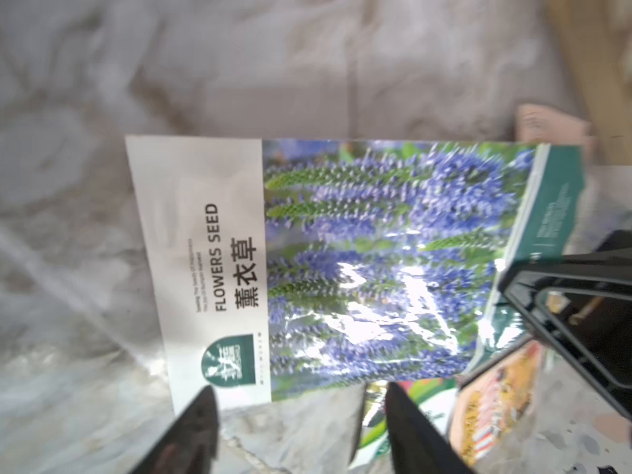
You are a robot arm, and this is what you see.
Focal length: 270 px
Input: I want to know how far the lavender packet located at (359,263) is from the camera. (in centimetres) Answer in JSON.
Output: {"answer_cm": 11.6}
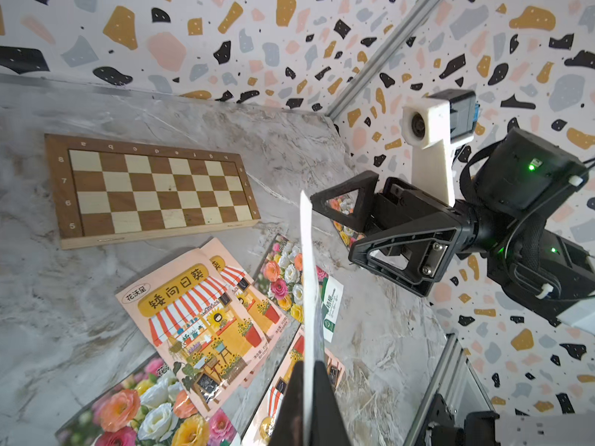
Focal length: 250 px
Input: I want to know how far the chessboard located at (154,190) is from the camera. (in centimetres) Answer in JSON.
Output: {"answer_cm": 34.1}
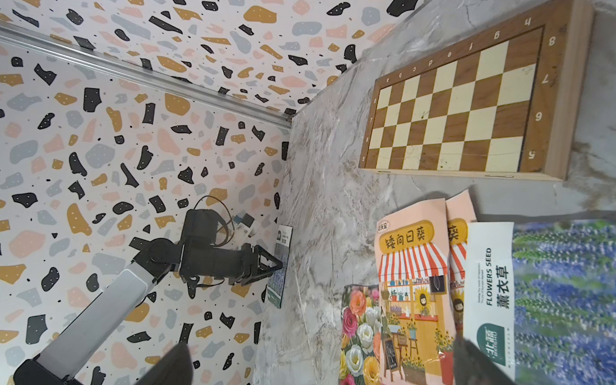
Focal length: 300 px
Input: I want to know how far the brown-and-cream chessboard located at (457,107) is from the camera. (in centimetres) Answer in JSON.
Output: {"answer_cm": 26.8}
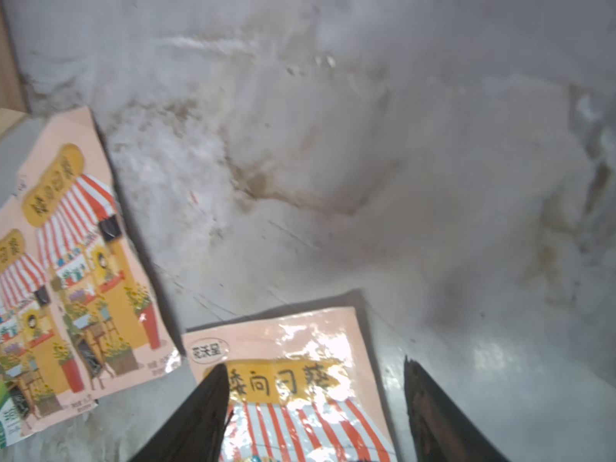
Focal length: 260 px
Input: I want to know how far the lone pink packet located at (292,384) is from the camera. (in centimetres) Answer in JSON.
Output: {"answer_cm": 13.7}
